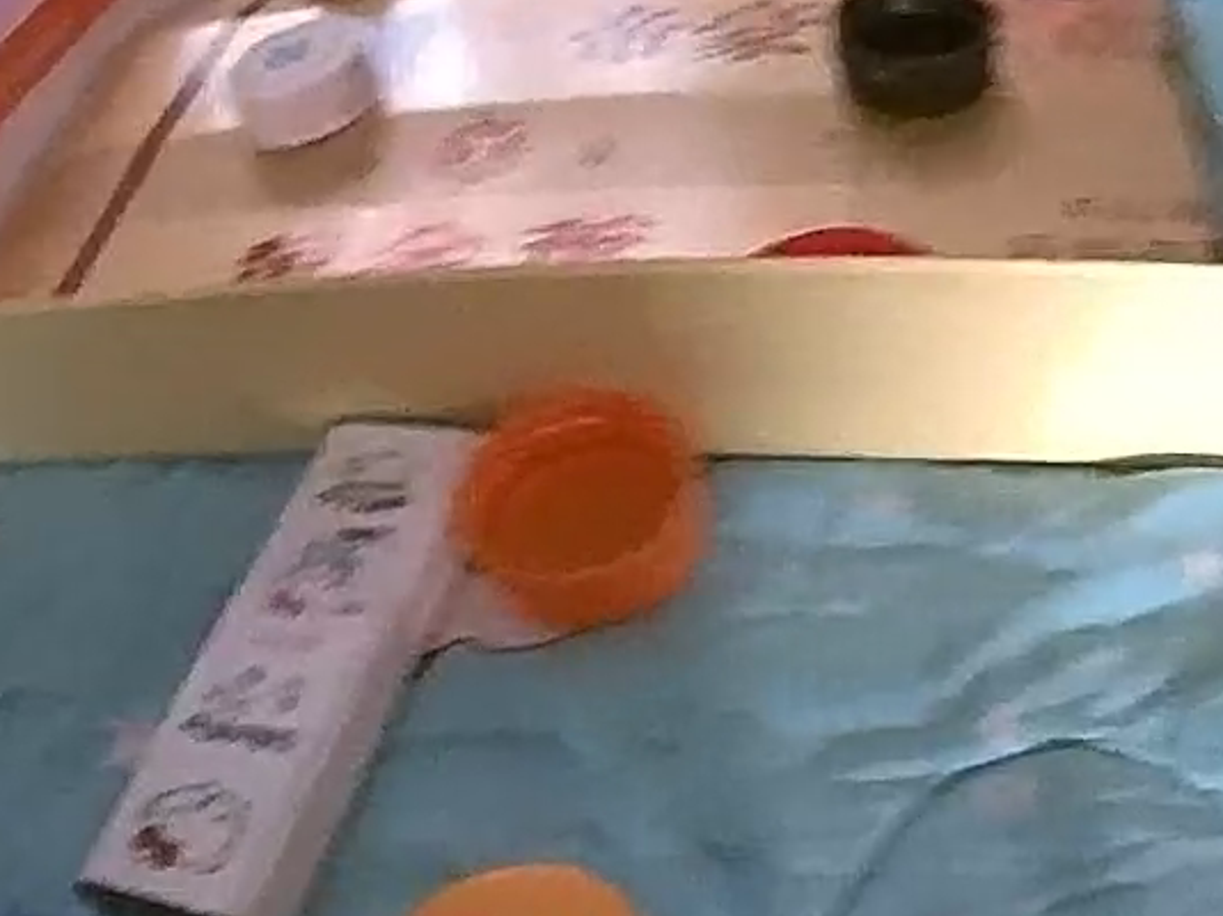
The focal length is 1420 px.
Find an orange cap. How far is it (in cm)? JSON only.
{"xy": [582, 488], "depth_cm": 18.0}
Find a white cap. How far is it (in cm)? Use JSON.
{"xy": [303, 65], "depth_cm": 25.3}
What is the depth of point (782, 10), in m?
0.262
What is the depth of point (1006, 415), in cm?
17.7
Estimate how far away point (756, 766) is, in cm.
16.0
